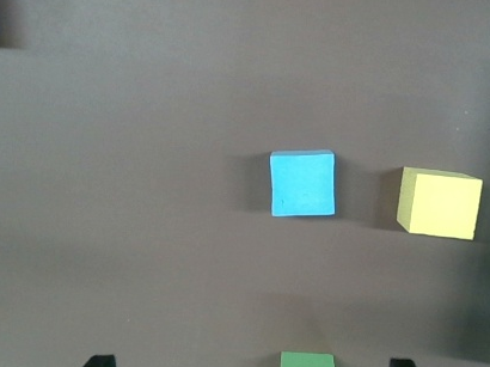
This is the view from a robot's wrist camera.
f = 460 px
**To keep the yellow cube at pixel 440,201 in view, which half of the photo should you cover, the right or left?
[A] left [B] right**
A

**Splitting the image down the middle and listing items per half, on which half's list, left or right, does the yellow cube at pixel 440,201 not appear?
[A] left [B] right**
A

